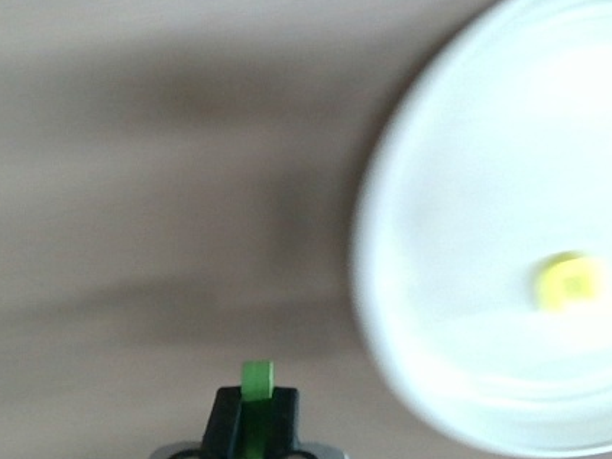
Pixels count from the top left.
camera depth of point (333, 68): 0.20 meters
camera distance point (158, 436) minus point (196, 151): 0.04 meters
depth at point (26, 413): 0.23 meters
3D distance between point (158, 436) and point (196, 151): 0.13 meters
